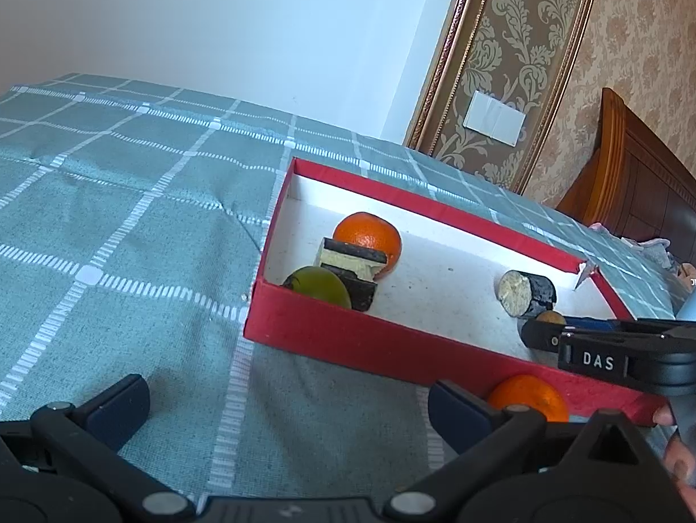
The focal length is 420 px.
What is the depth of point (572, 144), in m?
0.994
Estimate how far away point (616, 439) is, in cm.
7.0
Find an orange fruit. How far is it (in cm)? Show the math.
Position in the image: (362, 228)
Edge pixels: (346, 217), (397, 261)
Apparent span = sqrt((397 - 346)^2 + (261 - 217)^2) = 67 px
True span: about 4.1 cm
Depth = focal length * true span / apparent span = 420 * 4.1 / 67 = 25.7 cm
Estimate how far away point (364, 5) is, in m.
0.731
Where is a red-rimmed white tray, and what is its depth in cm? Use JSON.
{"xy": [453, 323], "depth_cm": 25.5}
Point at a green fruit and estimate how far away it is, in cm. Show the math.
Position in the image: (315, 282)
Edge pixels: (292, 274), (347, 292)
Apparent span = sqrt((347 - 292)^2 + (292 - 274)^2) = 58 px
True span: about 2.8 cm
Depth = focal length * true span / apparent span = 420 * 2.8 / 58 = 20.3 cm
